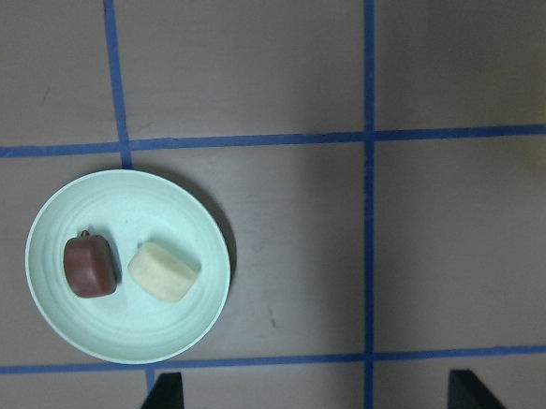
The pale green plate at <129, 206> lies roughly 13.0 inches from the fingertips.
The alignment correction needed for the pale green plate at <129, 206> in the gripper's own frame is 6.4 inches to the left and 1.9 inches up.
